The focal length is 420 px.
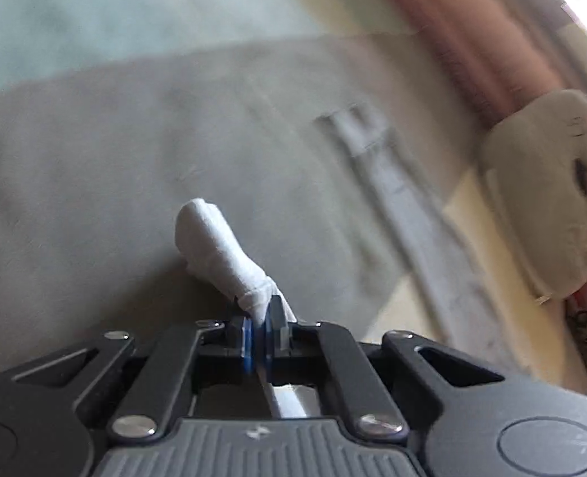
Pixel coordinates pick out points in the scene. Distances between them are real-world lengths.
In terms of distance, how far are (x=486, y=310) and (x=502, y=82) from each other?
1.653 feet

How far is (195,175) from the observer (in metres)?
0.24

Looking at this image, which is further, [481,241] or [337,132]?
[481,241]

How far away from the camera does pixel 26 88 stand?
0.18m

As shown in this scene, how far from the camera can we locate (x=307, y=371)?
4.11 inches

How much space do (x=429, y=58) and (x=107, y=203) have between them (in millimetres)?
702

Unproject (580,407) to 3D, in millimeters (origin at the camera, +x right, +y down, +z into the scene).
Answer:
(54, 33, 60)

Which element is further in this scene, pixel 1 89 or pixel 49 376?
pixel 1 89

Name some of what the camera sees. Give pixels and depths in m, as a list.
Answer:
- grey cloth [223, 259]: 0.150 m
- bed cover [38, 12]: 0.203 m

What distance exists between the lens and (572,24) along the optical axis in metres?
0.64

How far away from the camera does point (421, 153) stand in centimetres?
46.1

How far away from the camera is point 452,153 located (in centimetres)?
53.4

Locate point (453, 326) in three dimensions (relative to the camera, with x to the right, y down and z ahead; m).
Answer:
(0.144, 0.080, 0.351)

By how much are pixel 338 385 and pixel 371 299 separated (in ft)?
0.72

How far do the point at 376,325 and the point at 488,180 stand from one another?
0.38 metres

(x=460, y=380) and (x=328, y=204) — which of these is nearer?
(x=460, y=380)

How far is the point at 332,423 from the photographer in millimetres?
64

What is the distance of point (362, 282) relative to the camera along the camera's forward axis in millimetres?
290
